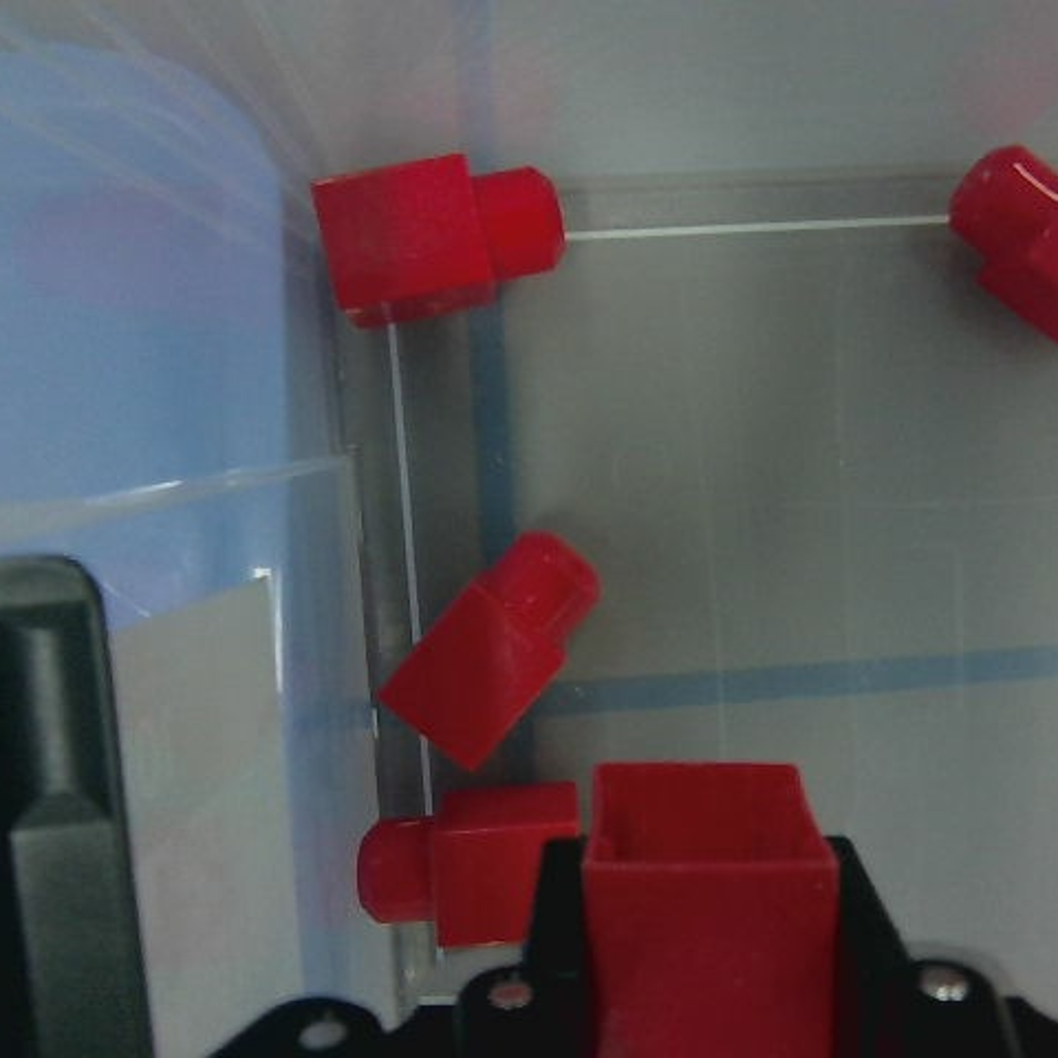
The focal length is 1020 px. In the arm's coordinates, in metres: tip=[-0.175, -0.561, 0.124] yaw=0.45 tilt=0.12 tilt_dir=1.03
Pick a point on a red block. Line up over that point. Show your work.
Red block: pixel (699, 880)
Where the gripper would land: (695, 899)
Offset right in the image ≈ -0.003 m
Offset up in the image ≈ 0.014 m
Image right, in the arm's axes = (cos(yaw), sin(yaw)) = (cos(0.45), sin(0.45)) = (0.900, 0.435)
Image up, in the arm's axes = (-sin(yaw), cos(yaw)) = (-0.435, 0.900)
Move = offset right × image right + offset up × image up = -0.003 × (0.900, 0.435) + 0.014 × (-0.435, 0.900) = (-0.009, 0.011) m
New position = tip + move = (-0.175, -0.561) + (-0.009, 0.011) = (-0.184, -0.550) m
Length of the move = √((-0.009)² + 0.011²) = 0.014 m
Lined up to begin with (within 0.02 m)? 0.014 < 0.02, so yes
